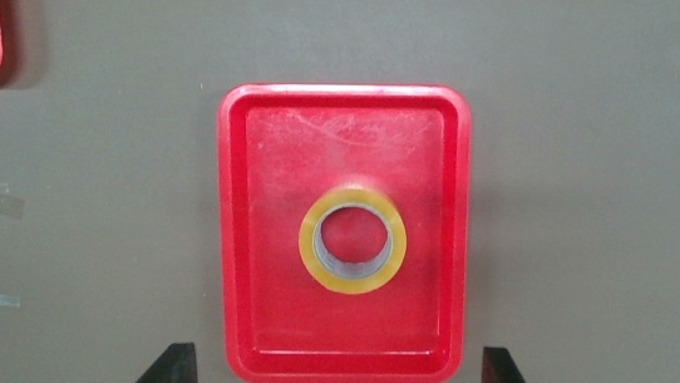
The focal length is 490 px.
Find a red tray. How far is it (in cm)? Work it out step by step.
Position in the image: (299, 145)
Edge pixels: (223, 233), (466, 235)
Apparent size = sqrt((466 - 223)^2 + (235 - 233)^2) = 243 px
Physical size ≈ 26.3 cm
Distance from the camera = focal length * physical size / apparent size = 490 * 26.3 / 243 = 53.0 cm
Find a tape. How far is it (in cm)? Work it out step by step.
Position in the image: (340, 276)
Edge pixels: (352, 186), (352, 293)
Apparent size = 293 - 186 = 107 px
Physical size ≈ 11.3 cm
Distance from the camera = focal length * physical size / apparent size = 490 * 11.3 / 107 = 51.7 cm
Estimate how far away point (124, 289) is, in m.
0.561
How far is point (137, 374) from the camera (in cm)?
57.5
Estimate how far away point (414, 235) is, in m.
0.553
